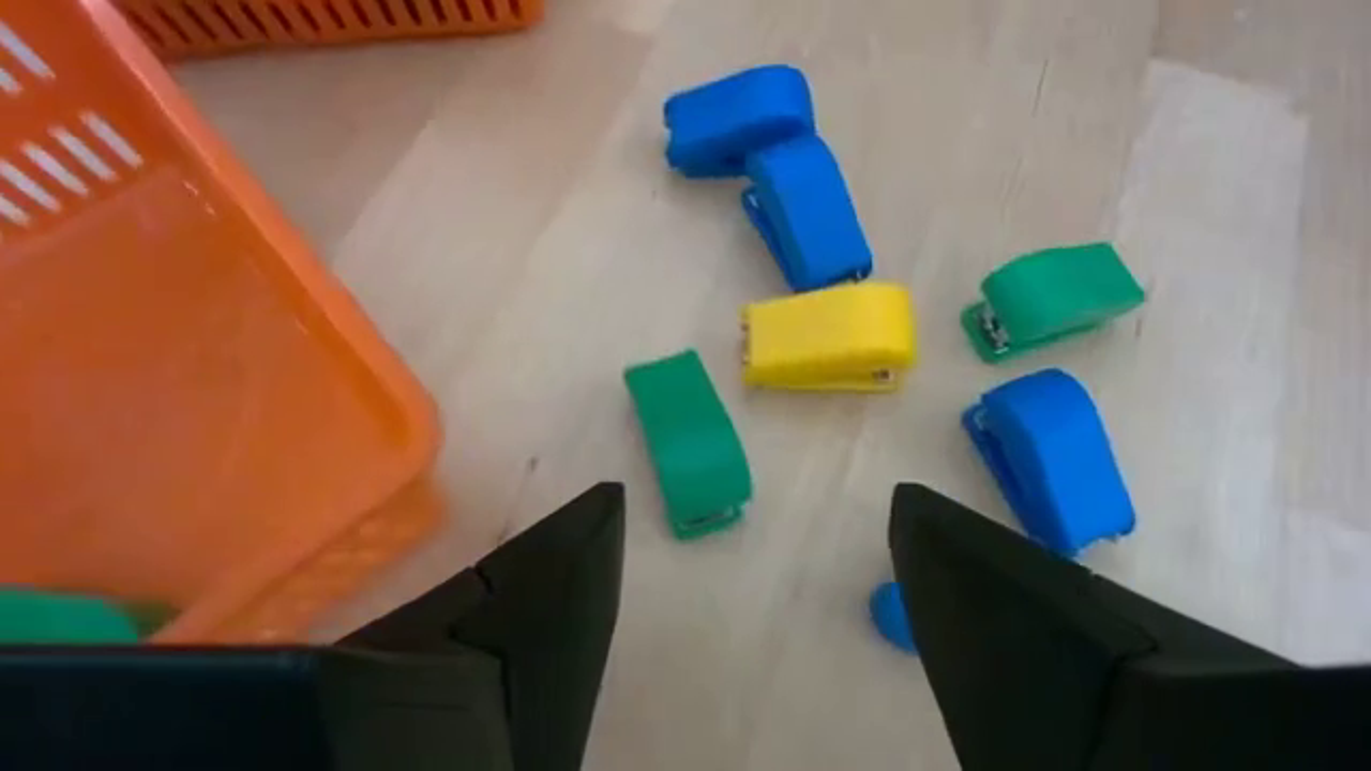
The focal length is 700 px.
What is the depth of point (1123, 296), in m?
0.17
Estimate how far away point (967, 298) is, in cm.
18.3
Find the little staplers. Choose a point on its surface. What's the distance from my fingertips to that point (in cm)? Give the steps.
Where the fingertips would meet: at (756, 514), depth ≈ 11.0 cm
Little staplers: at (827, 339), depth ≈ 15.5 cm
Ahead = object depth - fingertip depth = 15.5 - 11.0 = 4.5 cm
Right of the fingertips ≈ 2.0 cm
Down from the fingertips ≈ -3.1 cm
Straight-line distance = √(ahead² + right² + down²) = √(4.5² + 2.0² + (-3.1)²) = 5.8 cm
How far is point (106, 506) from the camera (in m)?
0.15
